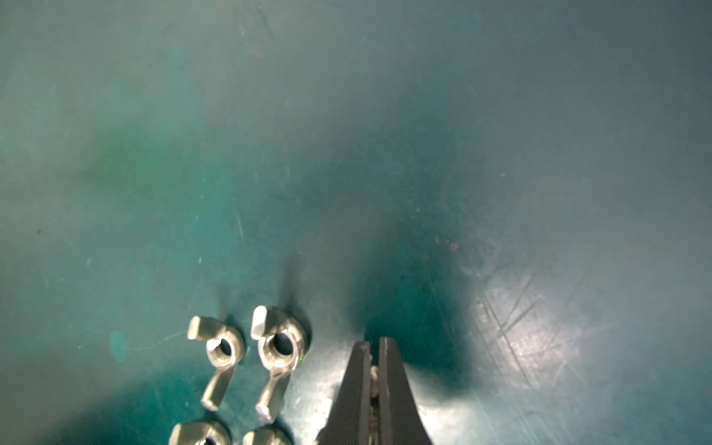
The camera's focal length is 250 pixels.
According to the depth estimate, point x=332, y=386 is 4.1 inches from the camera.
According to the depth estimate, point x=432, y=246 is 3.8 inches from the camera.
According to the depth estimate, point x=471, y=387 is 3.8 inches from the camera.
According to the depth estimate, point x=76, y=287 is 5.1 inches from the camera.
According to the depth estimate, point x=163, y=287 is 4.7 inches from the camera.
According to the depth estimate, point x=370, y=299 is 4.0 inches from the camera.
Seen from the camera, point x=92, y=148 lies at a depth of 4.9 inches.
